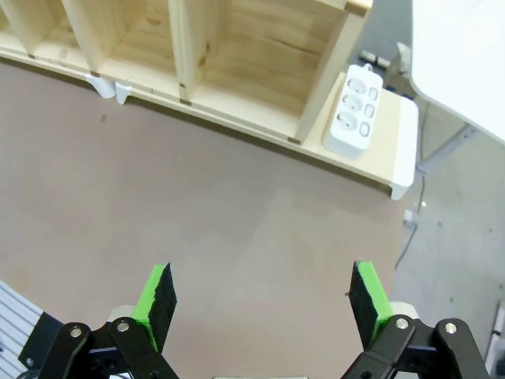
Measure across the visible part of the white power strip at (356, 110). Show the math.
True span: about 6.6 cm
Edge pixels: (337, 104), (374, 117)
Apparent span = sqrt((374 - 337)^2 + (117 - 104)^2) = 39 px
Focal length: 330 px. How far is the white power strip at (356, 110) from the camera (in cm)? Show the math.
Depth = focal length * true span / apparent span = 330 * 6.6 / 39 = 55.8 cm
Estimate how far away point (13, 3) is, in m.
0.413
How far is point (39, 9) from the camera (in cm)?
48.5
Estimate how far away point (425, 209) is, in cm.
161.7
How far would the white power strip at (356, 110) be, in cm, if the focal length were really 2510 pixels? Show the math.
Depth = focal length * true span / apparent span = 2510 * 6.6 / 39 = 424.8 cm
